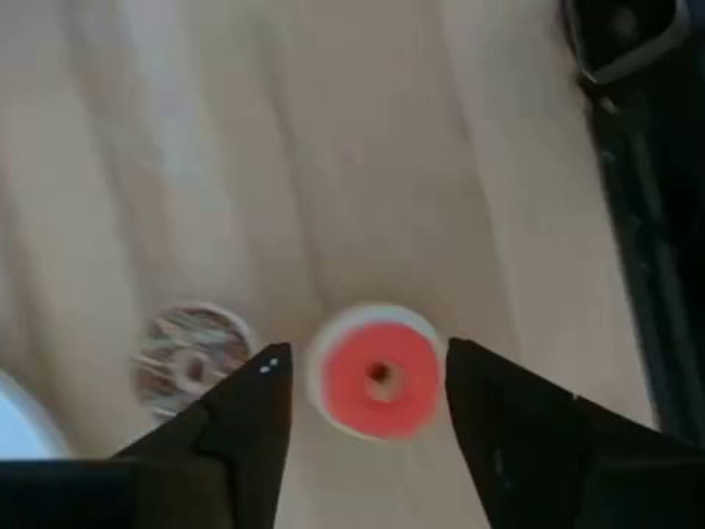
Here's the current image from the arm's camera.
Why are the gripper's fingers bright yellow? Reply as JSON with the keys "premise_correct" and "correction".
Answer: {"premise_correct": false, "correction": "The gripper's fingers are black, not bright yellow."}
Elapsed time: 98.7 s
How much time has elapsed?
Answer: The elapsed time is 98.7 s.
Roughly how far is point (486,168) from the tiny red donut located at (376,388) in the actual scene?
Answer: around 9.4 cm
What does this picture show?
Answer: Two dark gripper fingers are on either side of a toy-like donut with a pinkish-red top on a pale wooden surface, with a brown patterned donut to the left, part of a white round object at the left edge and a black object on the right.
